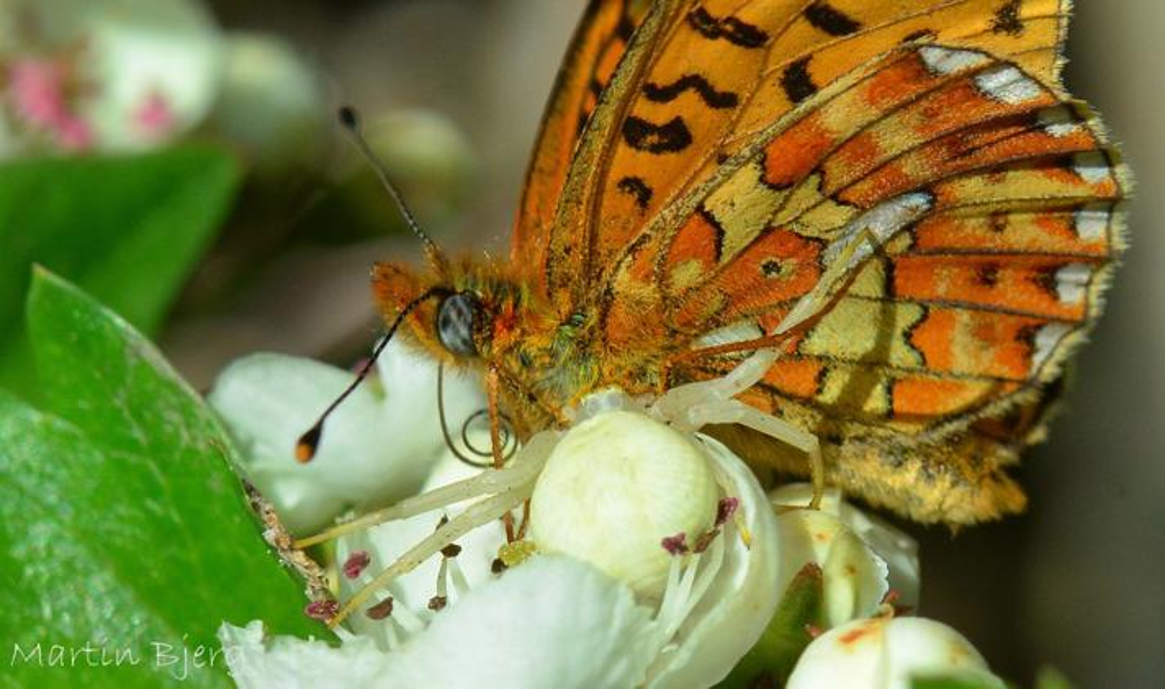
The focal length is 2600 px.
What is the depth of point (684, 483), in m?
0.08
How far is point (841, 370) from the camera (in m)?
0.10
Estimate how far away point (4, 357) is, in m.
0.10
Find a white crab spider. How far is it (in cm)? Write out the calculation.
Location: (540, 447)
Opposite edges: (300, 545), (825, 300)
Apparent size = √((825 - 300)² + (545 - 300)²) = 579 px
Actual size ≈ 2.0 cm
Depth = focal length · actual size / apparent size = 2600 · 2.0 / 579 = 9.0 cm
